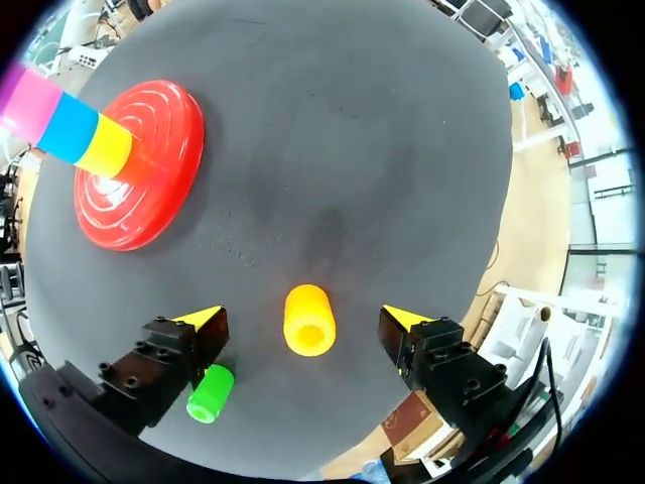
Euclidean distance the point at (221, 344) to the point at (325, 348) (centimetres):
6
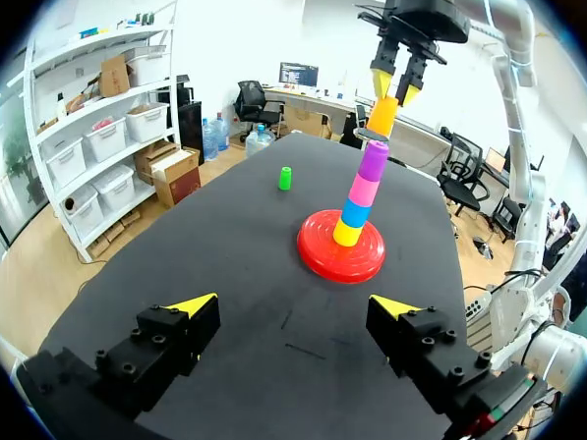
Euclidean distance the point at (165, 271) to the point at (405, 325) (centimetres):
38
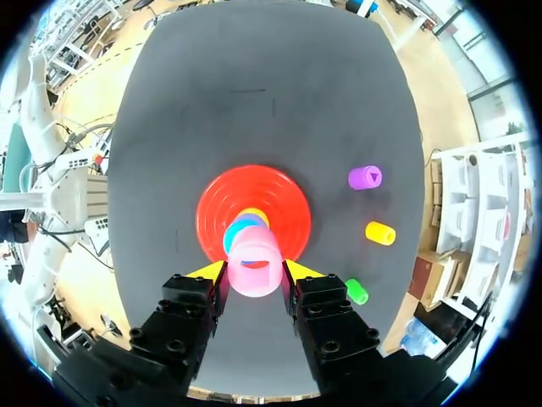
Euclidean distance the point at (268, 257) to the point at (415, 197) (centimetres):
34
